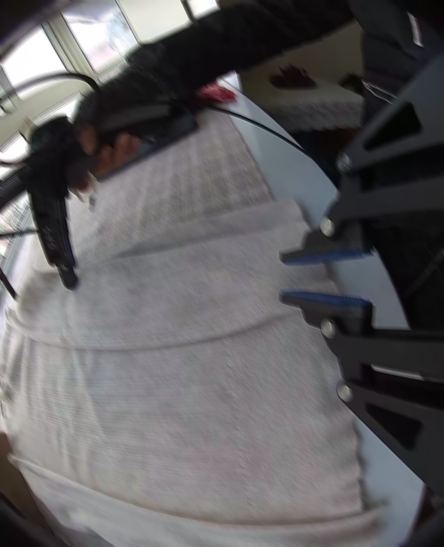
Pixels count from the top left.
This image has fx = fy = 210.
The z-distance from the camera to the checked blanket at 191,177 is 0.238 m.
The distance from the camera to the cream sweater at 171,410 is 0.120 m.
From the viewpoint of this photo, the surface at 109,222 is 0.245 m away.
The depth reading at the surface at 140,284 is 0.170 m.
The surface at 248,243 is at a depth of 0.166 m.
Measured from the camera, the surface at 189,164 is 0.255 m away.
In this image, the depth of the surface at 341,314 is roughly 0.073 m.
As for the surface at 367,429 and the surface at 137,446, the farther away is the surface at 137,446.
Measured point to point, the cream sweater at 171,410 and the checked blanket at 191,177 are 0.245 m apart.
